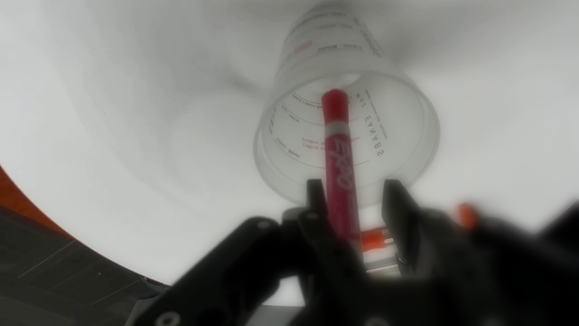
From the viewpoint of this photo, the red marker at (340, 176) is 0.177 meters away.
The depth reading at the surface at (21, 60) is 0.250 meters.
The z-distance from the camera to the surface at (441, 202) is 0.376 meters.
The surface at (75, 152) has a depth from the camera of 0.312 meters.
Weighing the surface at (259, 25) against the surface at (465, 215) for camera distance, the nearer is the surface at (259, 25).
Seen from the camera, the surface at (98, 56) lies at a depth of 0.249 meters.
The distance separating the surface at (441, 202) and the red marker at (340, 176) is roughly 0.248 meters.
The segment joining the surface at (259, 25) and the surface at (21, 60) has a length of 0.182 meters.
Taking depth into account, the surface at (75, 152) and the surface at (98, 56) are 0.111 meters apart.
